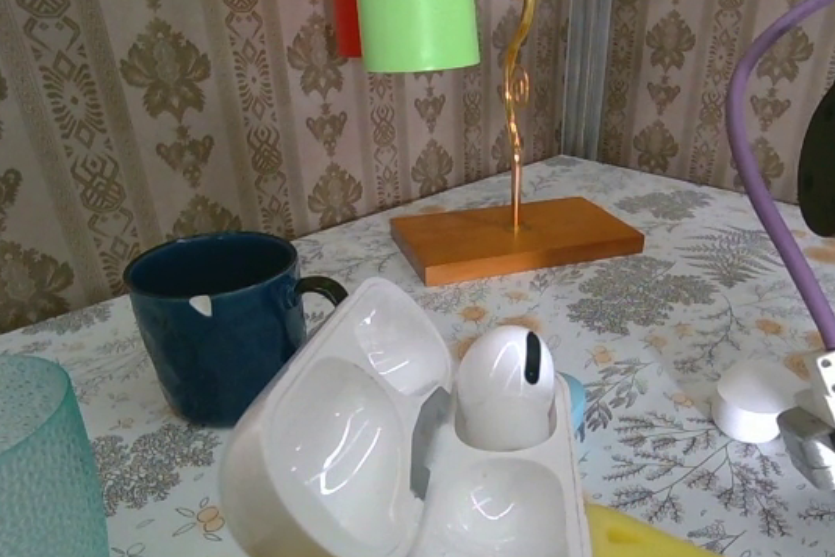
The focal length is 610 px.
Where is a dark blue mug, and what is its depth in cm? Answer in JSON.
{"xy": [218, 298], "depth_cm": 29.9}
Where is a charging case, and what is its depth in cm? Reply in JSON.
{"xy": [352, 482], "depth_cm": 6.2}
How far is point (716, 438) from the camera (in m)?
0.34
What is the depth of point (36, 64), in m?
0.41
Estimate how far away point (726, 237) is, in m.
0.61
